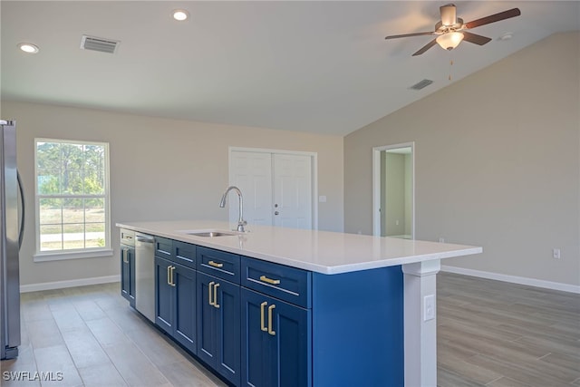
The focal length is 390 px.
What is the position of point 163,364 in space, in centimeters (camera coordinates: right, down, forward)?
(-87, 117, 267)

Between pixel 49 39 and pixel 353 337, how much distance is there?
12.0 feet

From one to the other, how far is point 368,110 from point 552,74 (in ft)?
8.56

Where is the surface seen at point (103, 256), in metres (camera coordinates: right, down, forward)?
(-2.53, 0.86, 5.30)

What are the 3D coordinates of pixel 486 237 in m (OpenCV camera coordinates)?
(2.75, 0.61, 5.47)

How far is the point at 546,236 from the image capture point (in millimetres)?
4859

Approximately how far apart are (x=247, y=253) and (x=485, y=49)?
4.50 metres

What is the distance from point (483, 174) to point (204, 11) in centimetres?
427

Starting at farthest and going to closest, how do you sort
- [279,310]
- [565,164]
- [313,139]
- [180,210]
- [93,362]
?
[313,139] → [180,210] → [565,164] → [93,362] → [279,310]

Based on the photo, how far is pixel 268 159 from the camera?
702 centimetres

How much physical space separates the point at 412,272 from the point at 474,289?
131 inches

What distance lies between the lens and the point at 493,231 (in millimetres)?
5391

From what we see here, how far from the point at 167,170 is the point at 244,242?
3.80 meters

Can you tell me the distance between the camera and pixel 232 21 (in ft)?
11.7

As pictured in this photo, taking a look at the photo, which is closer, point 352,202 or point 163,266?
point 163,266

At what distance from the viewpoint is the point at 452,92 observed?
232 inches

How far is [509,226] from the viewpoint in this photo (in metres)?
5.22

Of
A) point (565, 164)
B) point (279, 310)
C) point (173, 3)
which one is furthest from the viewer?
point (565, 164)

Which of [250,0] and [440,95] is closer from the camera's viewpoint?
[250,0]

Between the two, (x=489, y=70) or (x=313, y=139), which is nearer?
(x=489, y=70)

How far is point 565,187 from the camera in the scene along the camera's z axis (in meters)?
4.68

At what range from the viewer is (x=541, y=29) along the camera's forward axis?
15.0 ft

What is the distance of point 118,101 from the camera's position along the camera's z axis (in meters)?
5.03
